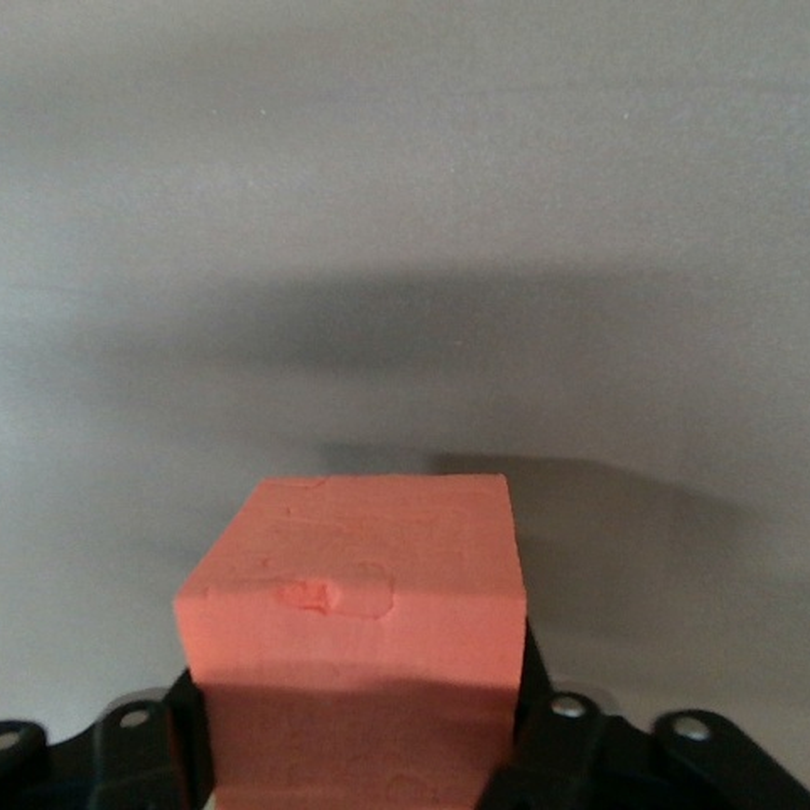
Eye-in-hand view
Q1. Fingertips to the orange block, what's the distance? Tell me briefly.
A1. The gap is 5.2 centimetres.

